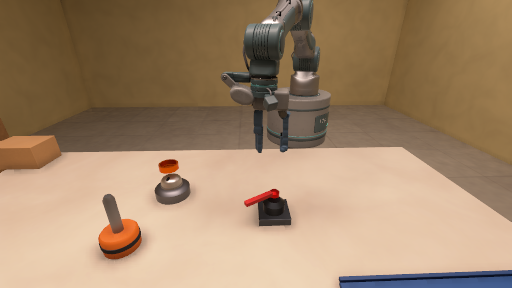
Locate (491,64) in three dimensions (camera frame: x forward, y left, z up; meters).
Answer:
(2.714, -2.773, 0.936)

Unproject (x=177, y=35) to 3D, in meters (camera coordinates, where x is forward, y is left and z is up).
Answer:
(4.168, 1.419, 1.961)

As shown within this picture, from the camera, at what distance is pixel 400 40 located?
4303mm

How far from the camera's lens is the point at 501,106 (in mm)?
2615

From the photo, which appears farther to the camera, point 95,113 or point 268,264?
point 95,113

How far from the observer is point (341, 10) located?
161.83 inches

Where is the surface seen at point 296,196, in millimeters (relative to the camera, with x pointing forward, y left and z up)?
(802, -141, -183)

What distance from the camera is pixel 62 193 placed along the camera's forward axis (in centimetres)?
81.5

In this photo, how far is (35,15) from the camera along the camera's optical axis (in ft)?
11.23

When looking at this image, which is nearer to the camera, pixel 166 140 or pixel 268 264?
pixel 268 264

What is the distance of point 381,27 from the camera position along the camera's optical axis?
425.1 cm

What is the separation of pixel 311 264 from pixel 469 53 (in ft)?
12.66

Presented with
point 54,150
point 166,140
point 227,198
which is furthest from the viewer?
point 166,140

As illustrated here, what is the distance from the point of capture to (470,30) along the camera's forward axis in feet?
9.72

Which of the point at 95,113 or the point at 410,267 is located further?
the point at 95,113

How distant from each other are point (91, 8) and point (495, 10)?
5777mm

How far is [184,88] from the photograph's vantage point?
4.56 metres

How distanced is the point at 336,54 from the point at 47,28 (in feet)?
16.03

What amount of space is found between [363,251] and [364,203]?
209mm

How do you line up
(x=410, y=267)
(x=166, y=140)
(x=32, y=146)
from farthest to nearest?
(x=166, y=140), (x=32, y=146), (x=410, y=267)

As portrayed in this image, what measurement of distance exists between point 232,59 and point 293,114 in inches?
141.61

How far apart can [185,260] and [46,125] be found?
171.16 inches

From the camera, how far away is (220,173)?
939 millimetres
